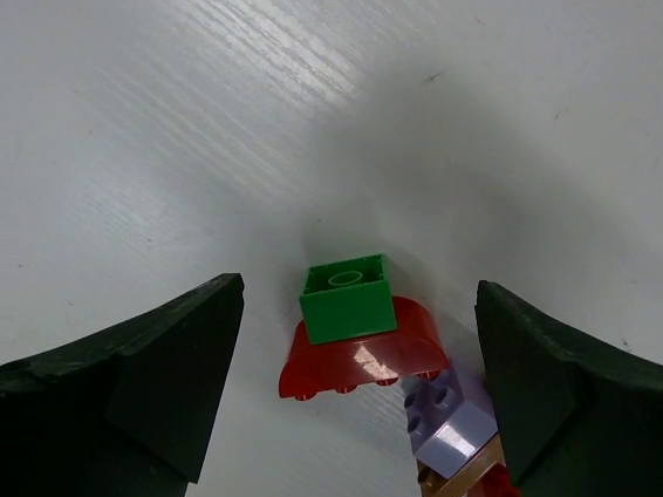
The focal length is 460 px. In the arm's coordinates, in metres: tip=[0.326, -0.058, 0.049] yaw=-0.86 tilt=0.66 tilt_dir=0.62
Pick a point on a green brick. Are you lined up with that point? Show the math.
Green brick: at (344, 300)
Where the gripper would land if lowered vertically: (355, 276)
Error right in the image ≈ -0.004 m
Error up in the image ≈ -0.007 m
Image right, in the arm's axes = (cos(yaw), sin(yaw)) = (cos(-0.86), sin(-0.86)) = (0.652, -0.758)
Image up, in the arm's axes = (-sin(yaw), cos(yaw)) = (0.758, 0.652)
Move = error right * image right + error up * image up = -0.004 * (0.652, -0.758) + (-0.007) * (0.758, 0.652) = (-0.008, -0.002) m
Target = tip + move = (0.326, -0.058) + (-0.008, -0.002) = (0.318, -0.060) m
Distance to move = sqrt((-0.008)^2 + (-0.002)^2) = 0.008 m
Lined up (within 0.02 m)? 0.008 < 0.02, so yes
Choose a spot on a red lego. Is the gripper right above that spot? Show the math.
Red lego: at (407, 351)
Where the gripper would land if lowered vertically: (355, 276)
Error right in the image ≈ 0.019 m
Error up in the image ≈ -0.027 m
Image right, in the arm's axes = (cos(yaw), sin(yaw)) = (cos(-0.86), sin(-0.86)) = (0.652, -0.758)
Image up, in the arm's axes = (-sin(yaw), cos(yaw)) = (0.758, 0.652)
Move = error right * image right + error up * image up = 0.019 * (0.652, -0.758) + (-0.027) * (0.758, 0.652) = (-0.008, -0.032) m
Target = tip + move = (0.326, -0.058) + (-0.008, -0.032) = (0.318, -0.090) m
Distance to move = sqrt((-0.008)^2 + (-0.032)^2) = 0.033 m
Lined up (within 0.02 m)? 0.033 >= 0.02, so no
